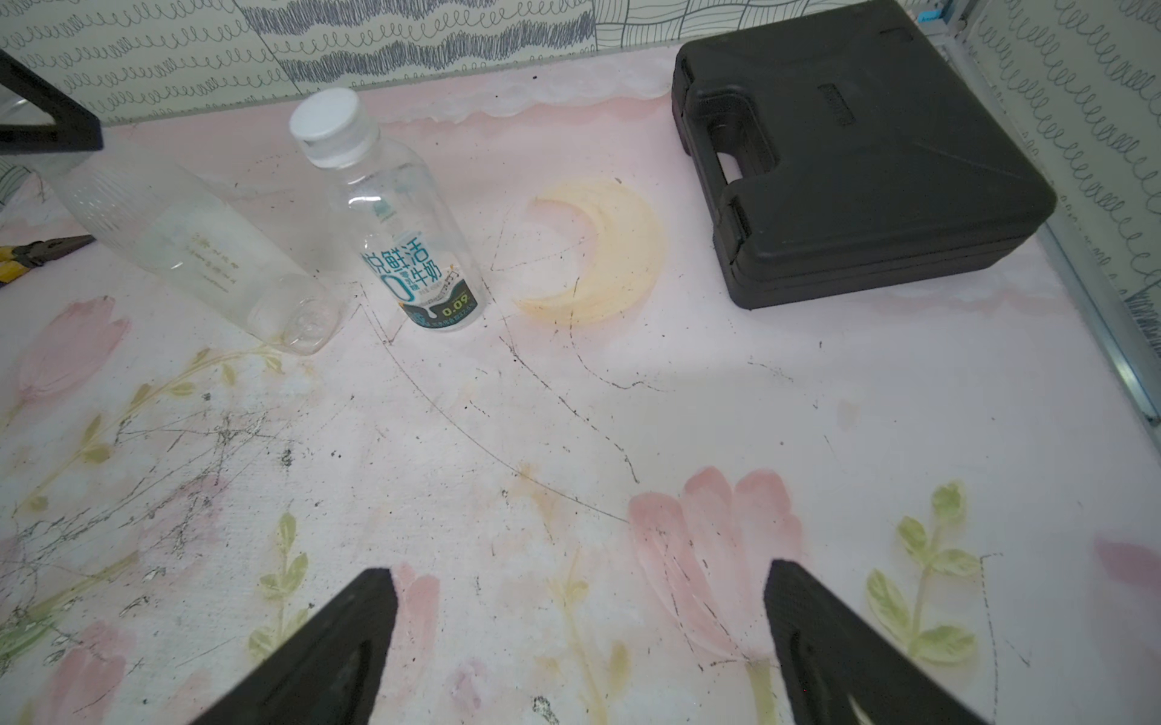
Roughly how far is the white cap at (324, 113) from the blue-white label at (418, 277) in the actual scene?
9.6 cm.
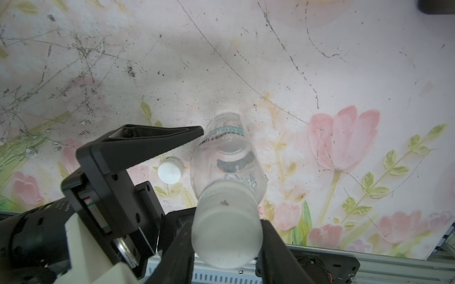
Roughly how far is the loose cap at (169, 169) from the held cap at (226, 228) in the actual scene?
19.9 cm.
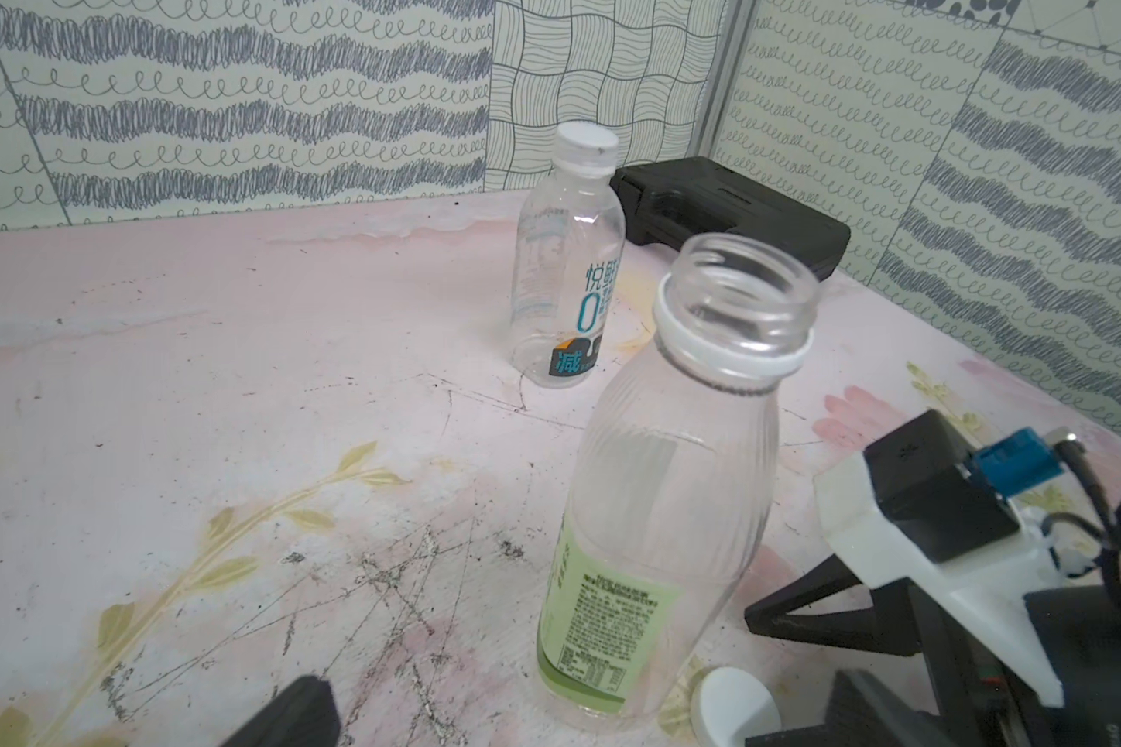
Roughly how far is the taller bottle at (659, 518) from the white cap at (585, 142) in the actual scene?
24.0 cm.
